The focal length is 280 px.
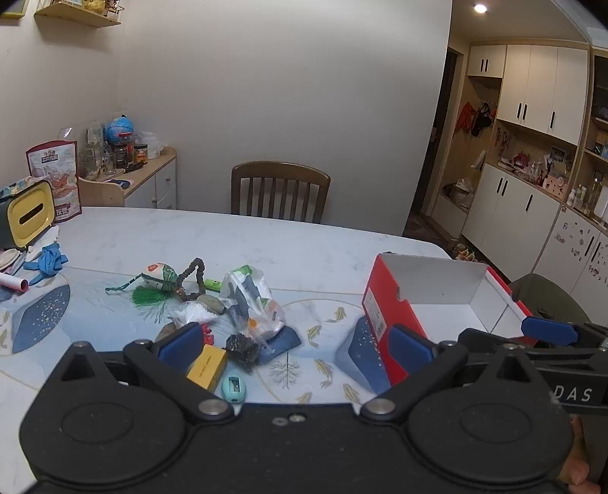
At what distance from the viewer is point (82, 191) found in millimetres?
676

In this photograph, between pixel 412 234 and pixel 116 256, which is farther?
pixel 412 234

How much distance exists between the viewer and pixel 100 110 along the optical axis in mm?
891

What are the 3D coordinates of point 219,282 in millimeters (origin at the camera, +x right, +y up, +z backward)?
(-139, -41, -487)

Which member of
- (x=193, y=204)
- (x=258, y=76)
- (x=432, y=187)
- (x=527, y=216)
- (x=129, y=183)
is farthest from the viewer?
(x=432, y=187)

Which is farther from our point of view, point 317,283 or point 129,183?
point 129,183

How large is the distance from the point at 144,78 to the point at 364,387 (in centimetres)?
146.9

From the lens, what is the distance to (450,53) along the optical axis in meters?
2.202

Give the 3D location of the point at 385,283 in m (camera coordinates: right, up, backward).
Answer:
(0.136, -0.038, -0.430)

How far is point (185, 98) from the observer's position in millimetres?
1093

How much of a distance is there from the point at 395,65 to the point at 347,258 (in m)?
1.102

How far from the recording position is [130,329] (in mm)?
376

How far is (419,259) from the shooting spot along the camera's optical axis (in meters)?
0.483

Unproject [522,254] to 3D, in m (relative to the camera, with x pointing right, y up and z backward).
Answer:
(1.793, 0.042, -1.744)

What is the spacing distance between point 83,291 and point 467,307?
79.4 centimetres

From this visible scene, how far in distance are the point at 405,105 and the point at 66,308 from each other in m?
1.528

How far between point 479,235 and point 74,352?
112.80 inches

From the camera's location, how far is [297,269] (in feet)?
1.936

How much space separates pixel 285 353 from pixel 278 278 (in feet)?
0.605

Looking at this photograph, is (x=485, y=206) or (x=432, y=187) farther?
(x=432, y=187)

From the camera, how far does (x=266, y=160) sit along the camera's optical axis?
130.4 cm

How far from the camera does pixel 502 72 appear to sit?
65.91 inches

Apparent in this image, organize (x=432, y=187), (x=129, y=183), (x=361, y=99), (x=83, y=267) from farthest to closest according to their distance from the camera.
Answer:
(x=432, y=187), (x=361, y=99), (x=129, y=183), (x=83, y=267)
